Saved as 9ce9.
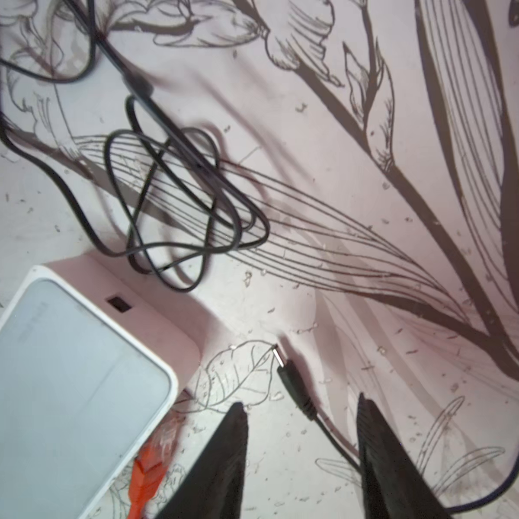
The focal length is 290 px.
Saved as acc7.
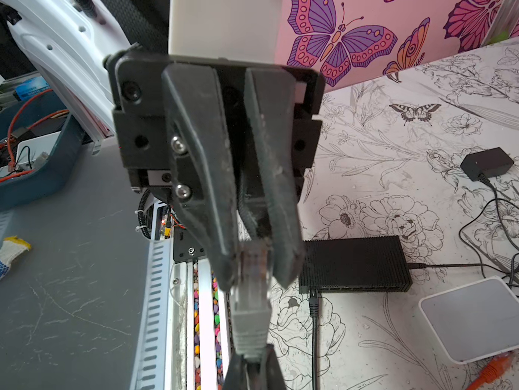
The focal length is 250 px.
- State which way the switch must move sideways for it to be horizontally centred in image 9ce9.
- right
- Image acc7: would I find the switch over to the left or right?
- right
